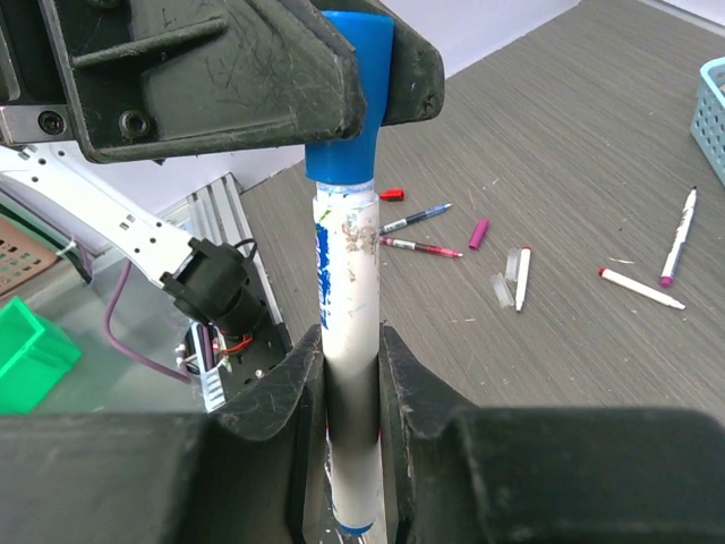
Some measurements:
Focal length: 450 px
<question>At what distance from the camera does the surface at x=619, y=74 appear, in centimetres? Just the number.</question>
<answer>61.8</answer>
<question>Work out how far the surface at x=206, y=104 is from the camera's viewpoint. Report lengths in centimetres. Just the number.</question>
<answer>9.8</answer>
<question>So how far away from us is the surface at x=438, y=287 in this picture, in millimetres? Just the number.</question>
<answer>532</answer>
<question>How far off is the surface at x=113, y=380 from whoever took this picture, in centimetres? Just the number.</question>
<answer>61.7</answer>
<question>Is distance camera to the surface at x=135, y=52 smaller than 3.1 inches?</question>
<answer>No.</answer>
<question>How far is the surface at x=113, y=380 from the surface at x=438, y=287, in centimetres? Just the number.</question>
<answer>46.5</answer>
